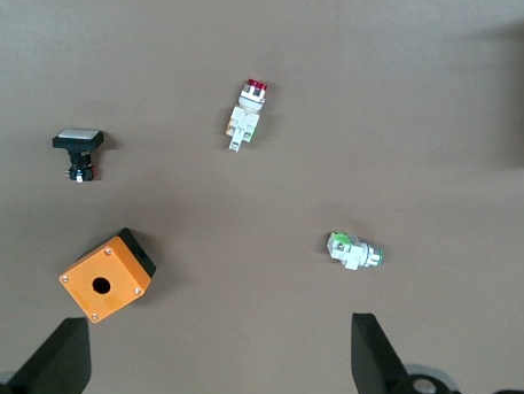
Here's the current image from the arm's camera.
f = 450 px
The orange box seen at (114, 273) measures 9.3 cm across.
The camera sees the orange box seen at (114, 273) at a depth of 51.0 cm.
